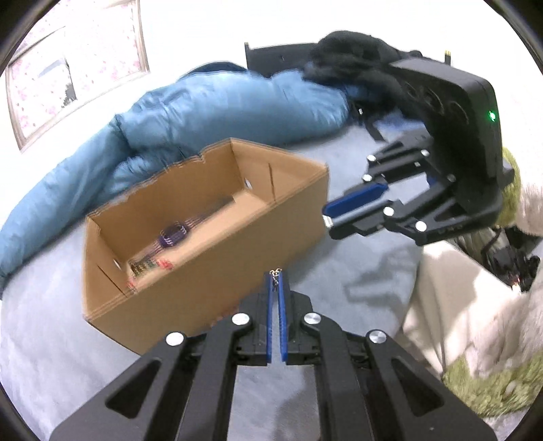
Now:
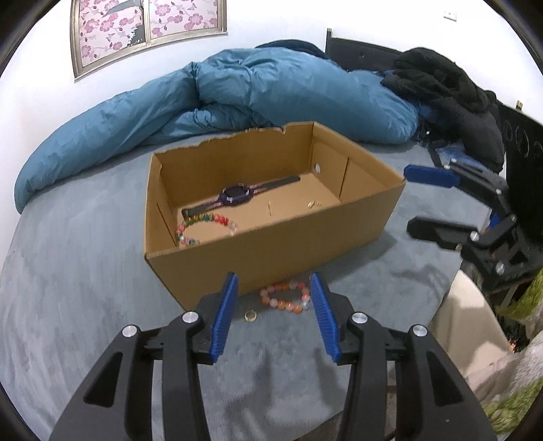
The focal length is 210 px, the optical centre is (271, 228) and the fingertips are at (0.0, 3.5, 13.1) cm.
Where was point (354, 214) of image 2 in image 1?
[285, 218]
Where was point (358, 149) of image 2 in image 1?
[274, 153]
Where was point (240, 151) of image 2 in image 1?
[167, 192]
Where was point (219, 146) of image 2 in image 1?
[145, 194]
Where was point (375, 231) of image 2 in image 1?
[316, 229]
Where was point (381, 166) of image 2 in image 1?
[299, 162]
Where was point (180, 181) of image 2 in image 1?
[120, 236]
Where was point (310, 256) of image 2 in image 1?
[255, 274]
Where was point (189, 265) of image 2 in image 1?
[134, 315]
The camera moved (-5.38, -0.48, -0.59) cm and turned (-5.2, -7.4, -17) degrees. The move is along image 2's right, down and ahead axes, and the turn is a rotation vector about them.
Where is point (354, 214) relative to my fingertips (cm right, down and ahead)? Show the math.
In image 1: (285, 218)
Lens distortion: too large to triangulate
Depth ≈ 20.8 cm
Right of the camera ≈ 8.7 cm
Down from the camera ≈ -1.5 cm
Offset = (right, down, depth) − fingertips = (8.7, -1.5, 20.8) − (0.0, 3.5, 13.1) = (8.7, -5.0, 7.7) cm
Between the fingers? no
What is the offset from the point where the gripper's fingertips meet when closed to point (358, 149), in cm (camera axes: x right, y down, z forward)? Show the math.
In image 1: (274, 153)
Lens distortion: too large to triangulate
Depth ≈ 27.8 cm
Right of the camera ≈ 13.1 cm
Down from the camera ≈ -11.9 cm
Offset = (right, down, depth) − fingertips = (13.1, -11.9, 27.8) − (0.0, 3.5, 13.1) = (13.1, -15.4, 14.7) cm
Between the fingers? no
